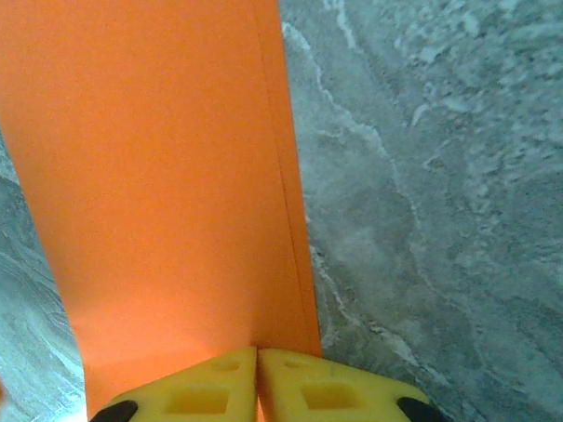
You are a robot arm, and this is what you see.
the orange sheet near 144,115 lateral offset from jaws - Left 0.024 meters
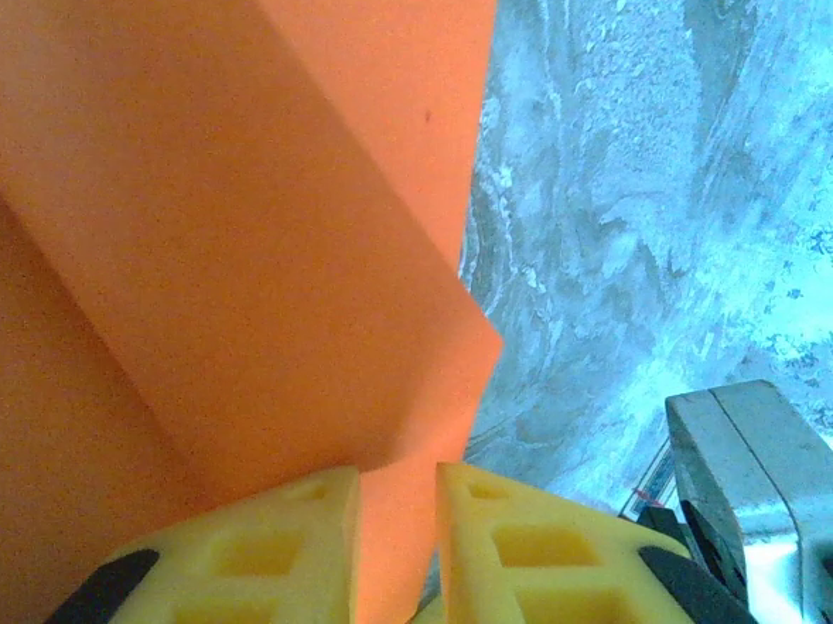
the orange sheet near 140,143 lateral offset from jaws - Left 0.025 meters
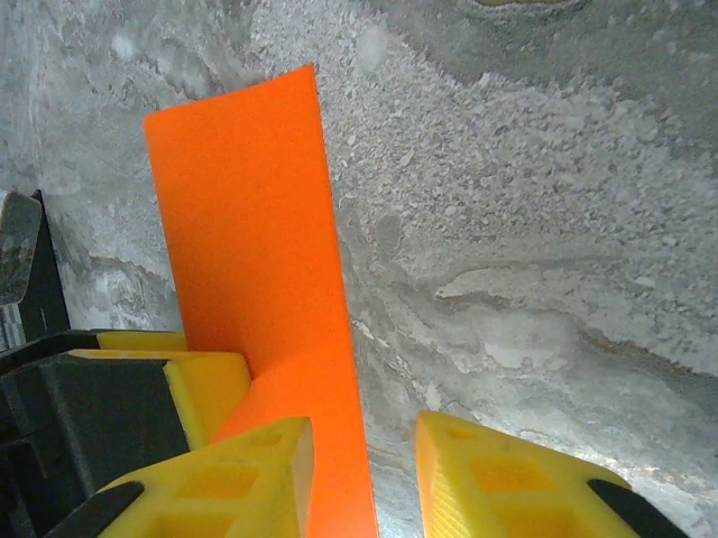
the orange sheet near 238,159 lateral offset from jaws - Left 0.051 meters
